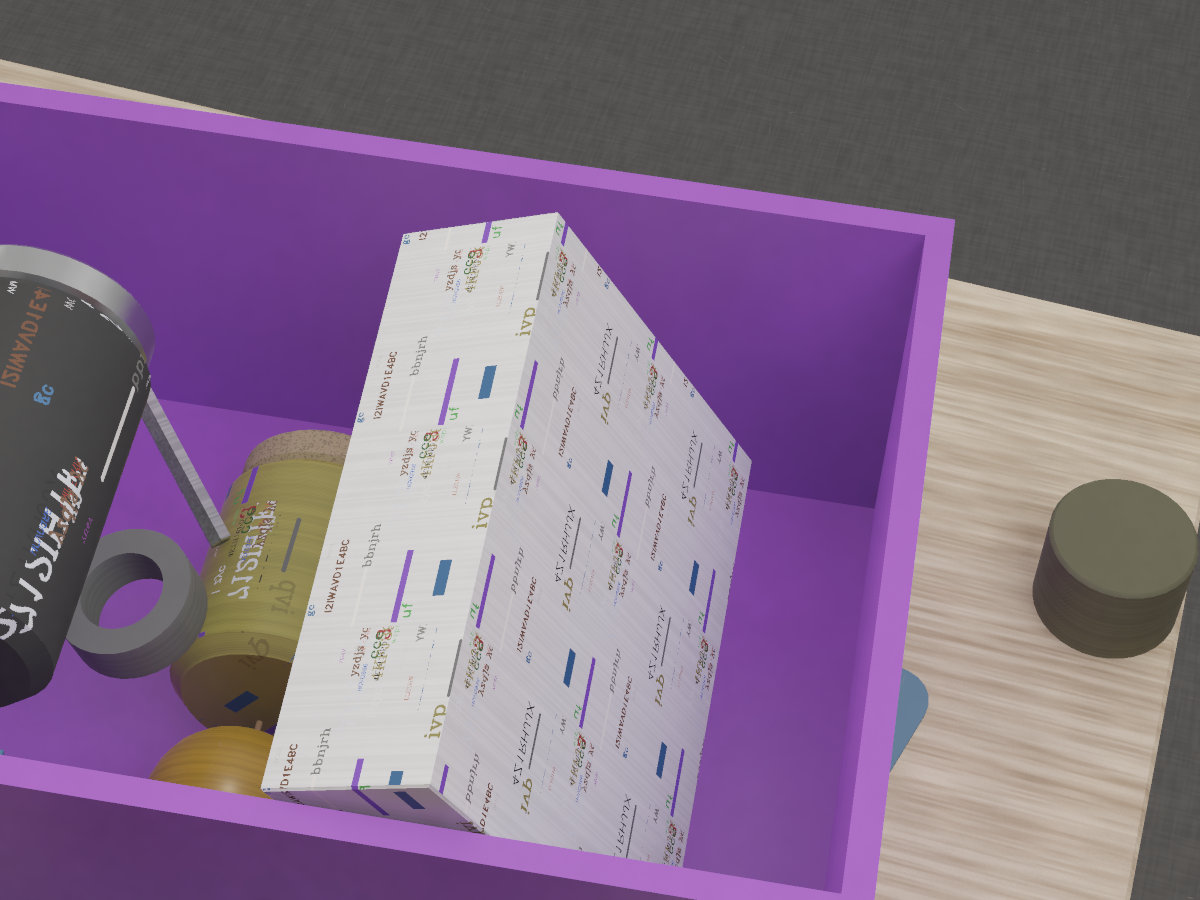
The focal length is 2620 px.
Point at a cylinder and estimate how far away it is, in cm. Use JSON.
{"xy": [1114, 568], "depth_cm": 103.6}
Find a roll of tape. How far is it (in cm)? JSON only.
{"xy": [158, 627], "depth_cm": 94.9}
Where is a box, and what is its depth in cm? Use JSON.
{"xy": [517, 562], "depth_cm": 84.2}
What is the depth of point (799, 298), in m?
1.01
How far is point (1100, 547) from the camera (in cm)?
104.2
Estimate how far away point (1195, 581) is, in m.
1.83
